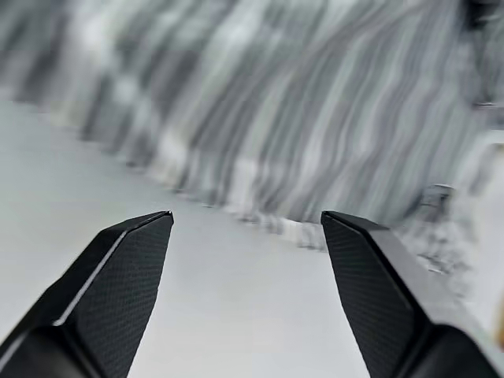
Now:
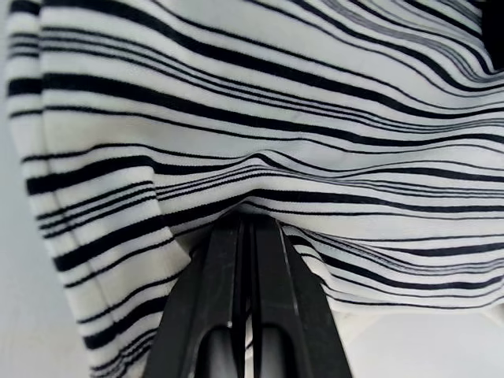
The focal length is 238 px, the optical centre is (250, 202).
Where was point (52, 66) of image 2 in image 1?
out of view
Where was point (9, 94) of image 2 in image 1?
out of view
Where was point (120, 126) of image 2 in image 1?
out of view
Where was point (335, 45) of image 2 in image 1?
out of view
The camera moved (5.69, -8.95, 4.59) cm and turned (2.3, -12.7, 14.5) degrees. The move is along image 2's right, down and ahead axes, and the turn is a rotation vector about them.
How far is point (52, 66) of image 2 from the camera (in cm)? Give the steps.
Same point in image 1: out of view, so can't triangulate
Depth by eye ≈ 6.6 cm
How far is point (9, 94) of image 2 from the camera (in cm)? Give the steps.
Same point in image 1: out of view, so can't triangulate
Depth by eye ≈ 6.5 cm
